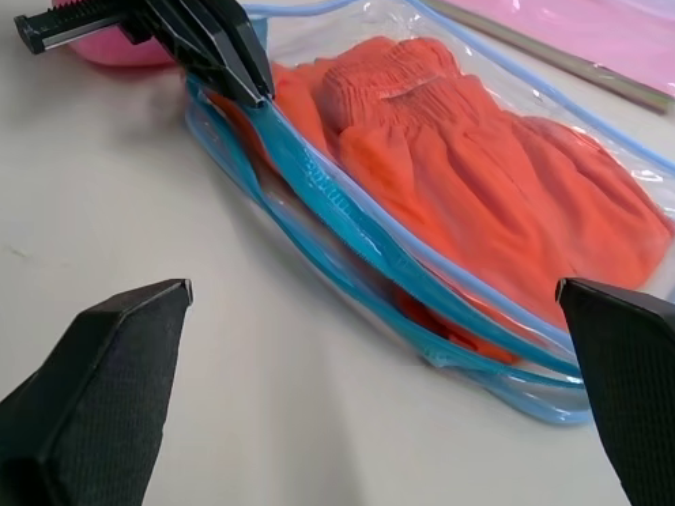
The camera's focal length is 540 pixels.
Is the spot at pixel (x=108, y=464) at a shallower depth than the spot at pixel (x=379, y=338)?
Yes
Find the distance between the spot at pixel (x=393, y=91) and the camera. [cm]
27.4 centimeters
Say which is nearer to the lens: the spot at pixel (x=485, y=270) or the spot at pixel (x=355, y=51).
The spot at pixel (x=485, y=270)
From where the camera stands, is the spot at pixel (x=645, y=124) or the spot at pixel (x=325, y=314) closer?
The spot at pixel (x=325, y=314)
